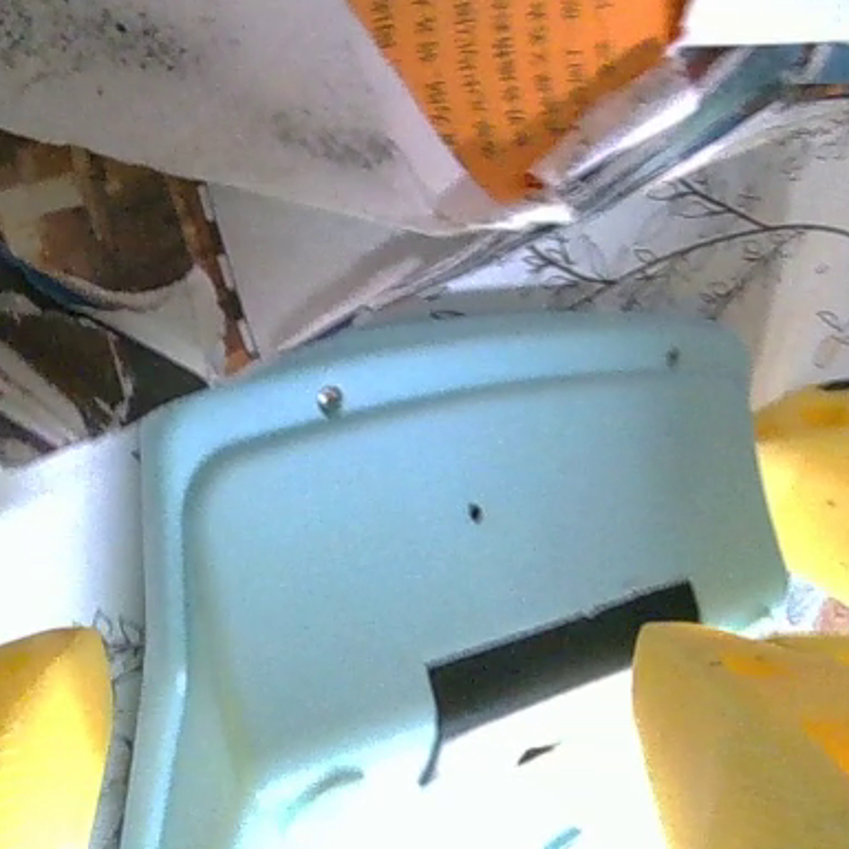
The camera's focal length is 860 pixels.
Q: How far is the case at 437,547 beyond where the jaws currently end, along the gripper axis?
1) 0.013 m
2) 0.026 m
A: 2) 0.026 m
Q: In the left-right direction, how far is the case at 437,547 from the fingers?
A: Right by 0.009 m.
